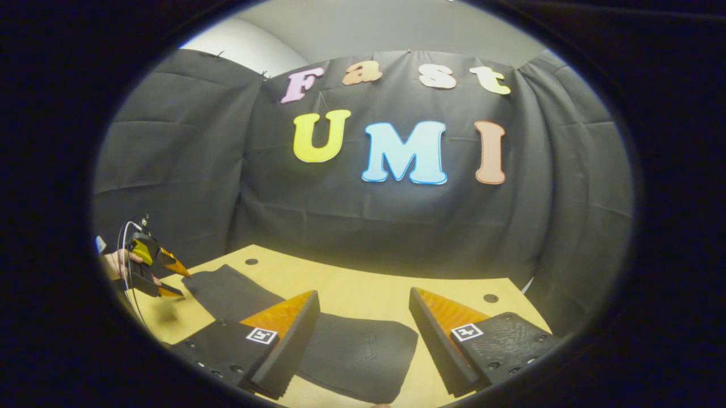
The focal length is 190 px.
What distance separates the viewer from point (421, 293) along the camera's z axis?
13.5 centimetres

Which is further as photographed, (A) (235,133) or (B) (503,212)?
(A) (235,133)

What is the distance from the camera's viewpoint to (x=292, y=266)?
626mm

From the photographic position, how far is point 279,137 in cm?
93.3

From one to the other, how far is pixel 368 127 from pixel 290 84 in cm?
85.5

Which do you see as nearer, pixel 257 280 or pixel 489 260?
pixel 257 280

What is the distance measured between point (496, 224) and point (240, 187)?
59.80 inches

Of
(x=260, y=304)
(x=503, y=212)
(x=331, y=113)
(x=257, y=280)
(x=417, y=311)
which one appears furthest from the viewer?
(x=331, y=113)

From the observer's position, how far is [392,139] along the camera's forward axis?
2.346ft

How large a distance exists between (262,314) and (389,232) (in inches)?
26.42

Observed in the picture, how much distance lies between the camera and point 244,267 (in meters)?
0.538

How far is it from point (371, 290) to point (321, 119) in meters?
0.924

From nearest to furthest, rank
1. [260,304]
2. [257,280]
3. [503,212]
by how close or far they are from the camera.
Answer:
[260,304] < [257,280] < [503,212]

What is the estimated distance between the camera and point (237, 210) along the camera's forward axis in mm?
1053

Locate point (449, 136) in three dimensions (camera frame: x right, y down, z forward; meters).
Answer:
(0.360, -0.344, 0.649)

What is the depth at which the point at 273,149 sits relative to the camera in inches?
37.19

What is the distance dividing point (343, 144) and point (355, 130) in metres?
0.092

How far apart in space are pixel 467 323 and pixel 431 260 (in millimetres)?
696

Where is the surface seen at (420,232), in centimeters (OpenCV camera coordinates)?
(22.6, 10.7, 70.4)

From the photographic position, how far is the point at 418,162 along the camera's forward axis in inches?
26.99

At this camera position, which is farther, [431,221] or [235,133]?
[235,133]

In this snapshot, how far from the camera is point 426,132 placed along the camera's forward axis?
67.1cm

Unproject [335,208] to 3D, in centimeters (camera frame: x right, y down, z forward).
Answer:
(-12.8, 0.0, 81.0)
